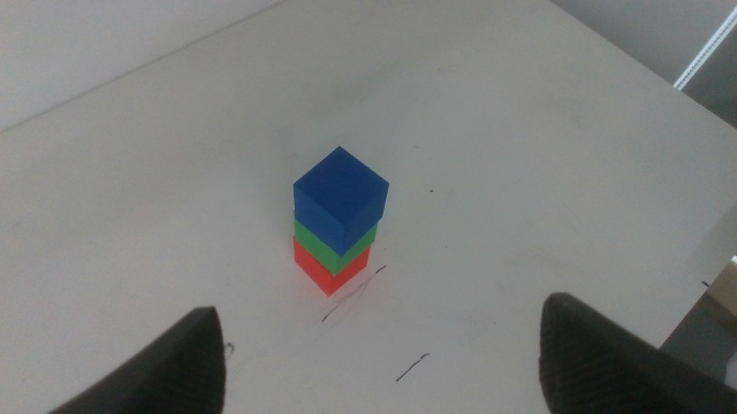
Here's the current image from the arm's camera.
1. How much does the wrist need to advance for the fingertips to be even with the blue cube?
10.5 in
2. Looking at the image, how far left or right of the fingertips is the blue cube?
Left: 0.9 in
